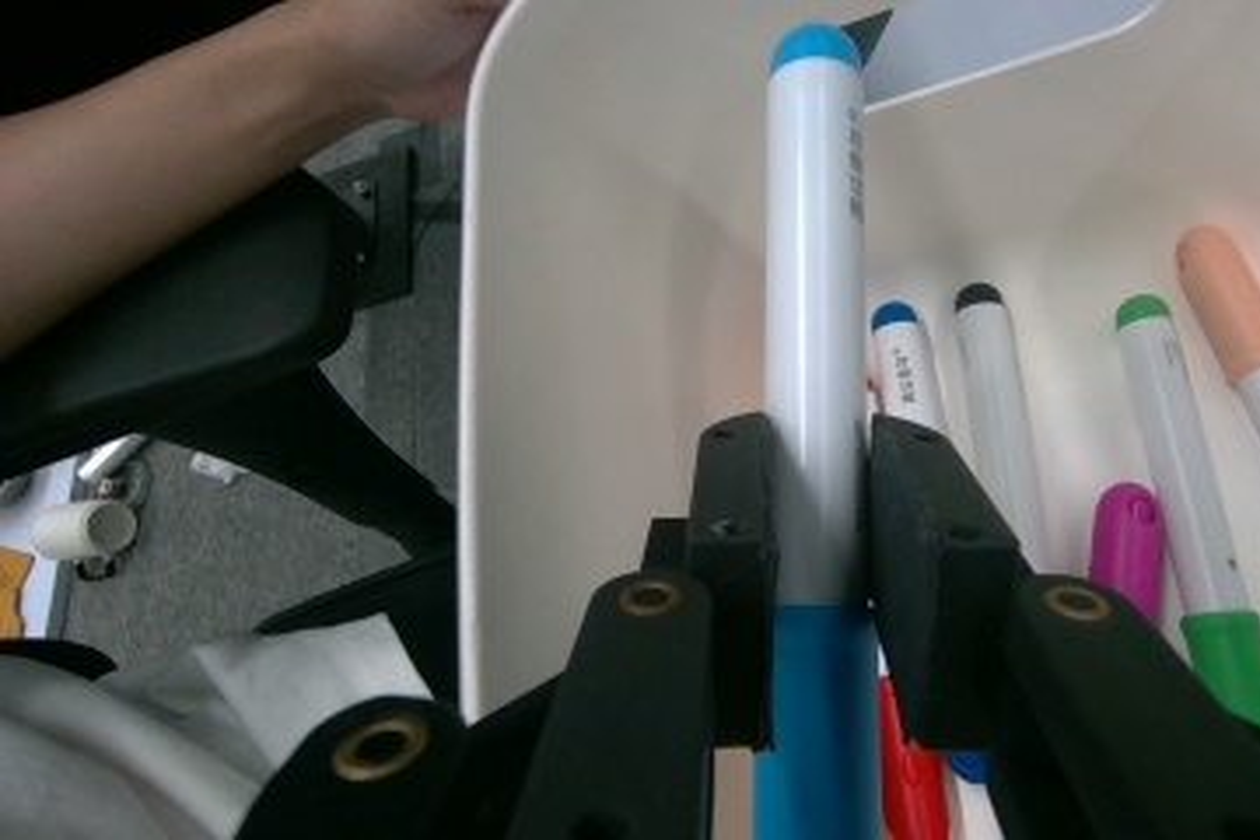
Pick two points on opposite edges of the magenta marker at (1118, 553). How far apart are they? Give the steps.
True size: about 1.6 cm
Opposite edges: (1094, 552), (1160, 555)
Apparent size = sqrt((1160 - 1094)^2 + (555 - 552)^2) = 66 px
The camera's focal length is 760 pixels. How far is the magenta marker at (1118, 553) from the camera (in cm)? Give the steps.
Distance from the camera = focal length * true size / apparent size = 760 * 1.6 / 66 = 18.4 cm
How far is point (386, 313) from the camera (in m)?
1.21
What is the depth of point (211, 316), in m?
0.29
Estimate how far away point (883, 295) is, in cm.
23.4
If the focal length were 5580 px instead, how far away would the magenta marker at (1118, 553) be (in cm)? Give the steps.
Distance from the camera = focal length * true size / apparent size = 5580 * 1.6 / 66 = 135.3 cm
